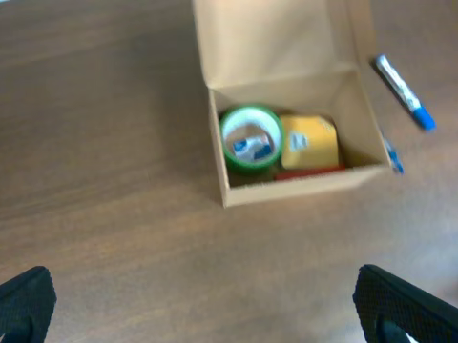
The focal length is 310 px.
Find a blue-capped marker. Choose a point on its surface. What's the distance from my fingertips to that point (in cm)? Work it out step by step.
Where the fingertips would meet: pixel (206, 281), depth ≈ 9.5 cm
Blue-capped marker: pixel (421, 114), depth ≈ 45.9 cm
Forward = object depth − fingertip depth = 45.9 − 9.5 = 36.4 cm
Right of the fingertips ≈ 31.9 cm
Down from the fingertips ≈ -12.0 cm
Distance = √(forward² + right² + down²) = √(36.4² + 31.9² + (-12.0)²) = 49.9 cm
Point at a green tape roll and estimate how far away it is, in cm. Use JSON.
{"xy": [258, 115], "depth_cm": 44.0}
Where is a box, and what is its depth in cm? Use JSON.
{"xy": [287, 48], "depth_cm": 38.5}
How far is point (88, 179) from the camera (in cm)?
45.9
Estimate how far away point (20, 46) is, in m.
0.533
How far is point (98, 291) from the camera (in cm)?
41.3
